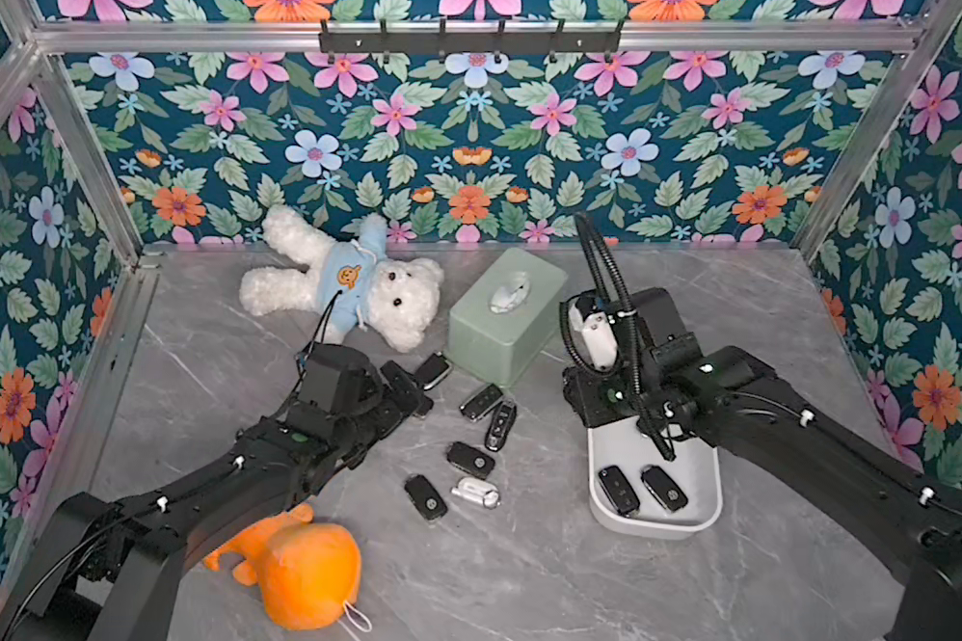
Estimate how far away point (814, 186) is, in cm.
116.4
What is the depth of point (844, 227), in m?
1.17
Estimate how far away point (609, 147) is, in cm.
111.3
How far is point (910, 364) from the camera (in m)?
1.01
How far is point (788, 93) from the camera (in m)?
1.04
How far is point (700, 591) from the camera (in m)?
0.86
